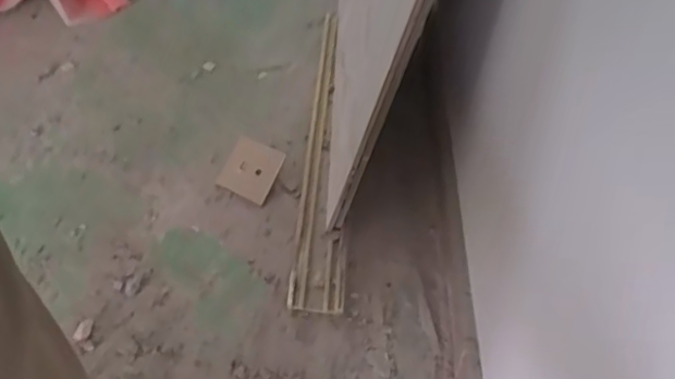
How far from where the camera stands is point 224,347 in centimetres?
81.6

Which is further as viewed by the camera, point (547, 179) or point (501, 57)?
point (547, 179)

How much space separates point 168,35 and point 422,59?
1.872ft

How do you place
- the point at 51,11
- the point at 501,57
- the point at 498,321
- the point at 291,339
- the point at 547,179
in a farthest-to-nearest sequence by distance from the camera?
the point at 498,321, the point at 51,11, the point at 547,179, the point at 501,57, the point at 291,339

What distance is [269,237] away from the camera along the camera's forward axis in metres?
0.963

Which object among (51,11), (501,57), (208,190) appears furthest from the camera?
(51,11)

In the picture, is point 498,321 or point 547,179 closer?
point 547,179

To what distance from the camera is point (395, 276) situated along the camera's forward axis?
920 mm

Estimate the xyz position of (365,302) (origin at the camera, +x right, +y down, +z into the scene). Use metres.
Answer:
(0.038, 0.152, 0.868)

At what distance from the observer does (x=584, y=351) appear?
1399 millimetres

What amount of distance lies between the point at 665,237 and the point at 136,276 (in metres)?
0.809

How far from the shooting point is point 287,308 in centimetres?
86.2

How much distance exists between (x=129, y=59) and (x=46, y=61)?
0.153 m

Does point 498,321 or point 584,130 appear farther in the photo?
point 498,321

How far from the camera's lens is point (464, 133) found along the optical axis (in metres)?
1.263

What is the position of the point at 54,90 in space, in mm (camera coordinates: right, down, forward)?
(-530, -185, 1205)

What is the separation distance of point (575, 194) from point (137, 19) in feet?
3.209

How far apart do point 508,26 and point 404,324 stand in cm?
41.1

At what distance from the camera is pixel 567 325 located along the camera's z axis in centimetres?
137.4

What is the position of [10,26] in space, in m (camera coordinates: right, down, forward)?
(-0.664, -0.330, 1.304)

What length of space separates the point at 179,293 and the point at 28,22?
0.766 m

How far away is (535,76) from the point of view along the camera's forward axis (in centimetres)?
87.6

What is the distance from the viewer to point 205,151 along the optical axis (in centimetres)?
104.9
